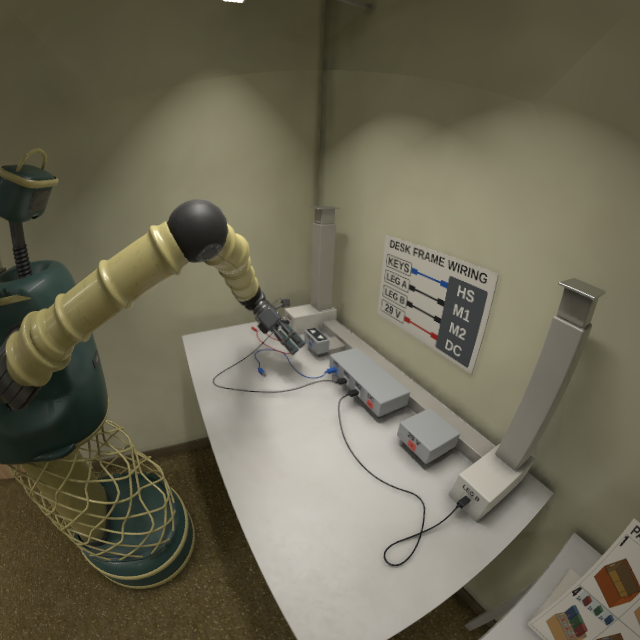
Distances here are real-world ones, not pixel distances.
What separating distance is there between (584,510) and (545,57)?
42.49 inches

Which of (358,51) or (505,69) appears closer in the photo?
(505,69)

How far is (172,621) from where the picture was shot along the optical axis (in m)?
0.757

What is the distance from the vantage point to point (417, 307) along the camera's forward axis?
993 mm

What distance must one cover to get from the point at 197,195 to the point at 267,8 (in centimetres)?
94.3

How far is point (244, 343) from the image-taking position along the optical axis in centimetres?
123.2

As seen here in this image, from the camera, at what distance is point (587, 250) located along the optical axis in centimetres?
48.2

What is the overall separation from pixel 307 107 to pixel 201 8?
68.9 centimetres

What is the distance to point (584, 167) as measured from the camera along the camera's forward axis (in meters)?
0.437

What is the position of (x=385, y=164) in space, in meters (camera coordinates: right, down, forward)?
(0.224, -0.532, 0.986)

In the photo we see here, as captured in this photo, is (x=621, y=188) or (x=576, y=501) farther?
(x=576, y=501)

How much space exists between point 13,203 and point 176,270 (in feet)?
1.516

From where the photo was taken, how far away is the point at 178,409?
1.530 meters

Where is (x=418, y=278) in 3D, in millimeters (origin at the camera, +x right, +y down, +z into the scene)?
(310, -131, 964)

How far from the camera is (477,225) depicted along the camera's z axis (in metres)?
0.730

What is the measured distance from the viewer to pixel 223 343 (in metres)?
1.224

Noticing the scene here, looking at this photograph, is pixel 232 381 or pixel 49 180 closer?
pixel 49 180

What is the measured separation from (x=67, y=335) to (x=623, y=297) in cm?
105.8

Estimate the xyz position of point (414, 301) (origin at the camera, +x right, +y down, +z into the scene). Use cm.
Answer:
(30.6, -6.0, 100.0)

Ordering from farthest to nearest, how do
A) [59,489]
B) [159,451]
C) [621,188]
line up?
[159,451] → [59,489] → [621,188]

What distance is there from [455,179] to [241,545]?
162.3cm

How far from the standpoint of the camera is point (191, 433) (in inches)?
64.06

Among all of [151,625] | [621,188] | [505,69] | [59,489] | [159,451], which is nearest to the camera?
[621,188]
